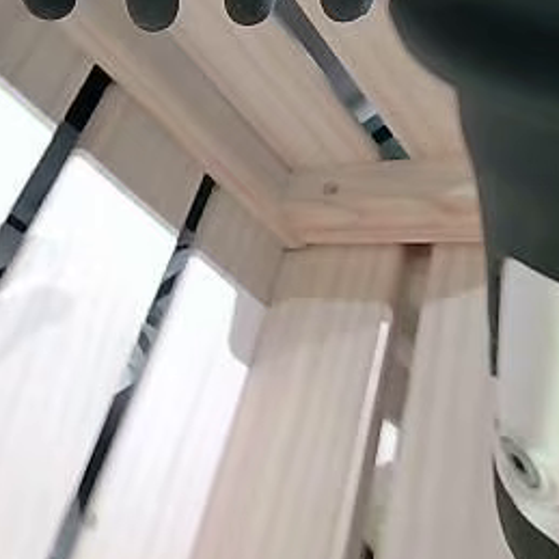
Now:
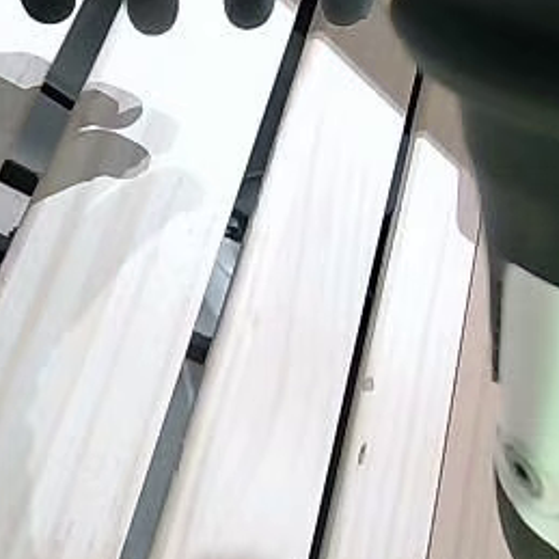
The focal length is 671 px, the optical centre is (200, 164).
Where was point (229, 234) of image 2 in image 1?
out of view
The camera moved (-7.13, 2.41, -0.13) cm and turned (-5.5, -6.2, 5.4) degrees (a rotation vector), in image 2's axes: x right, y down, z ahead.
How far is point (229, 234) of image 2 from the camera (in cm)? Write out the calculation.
Same point in image 1: out of view, so can't triangulate
Depth ≈ 25.4 cm
